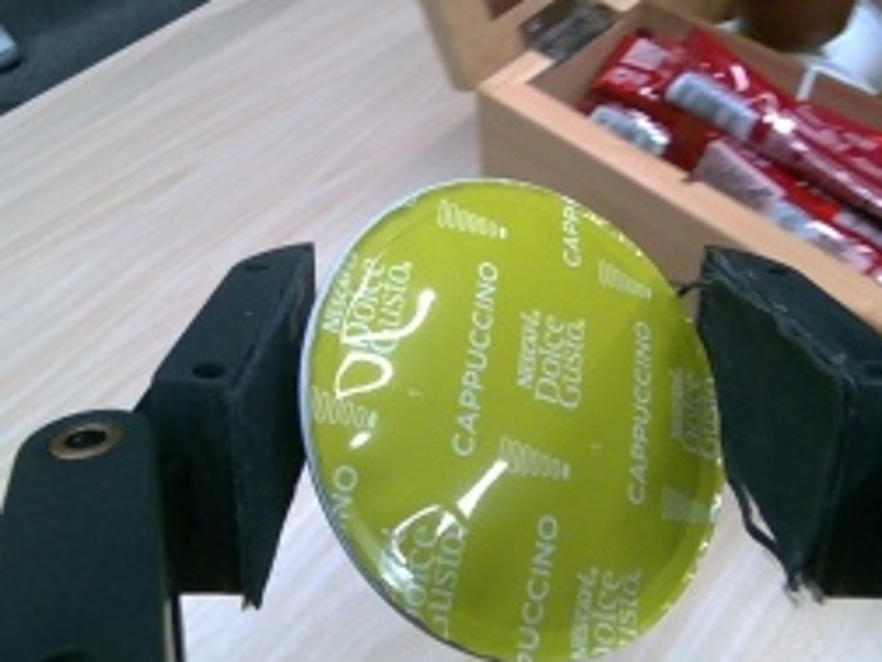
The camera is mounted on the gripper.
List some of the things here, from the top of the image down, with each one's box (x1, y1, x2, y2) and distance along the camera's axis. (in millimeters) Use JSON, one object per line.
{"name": "red stick packet", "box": [592, 28, 690, 116], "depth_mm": 277}
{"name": "red stick packet", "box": [581, 91, 714, 168], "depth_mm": 268}

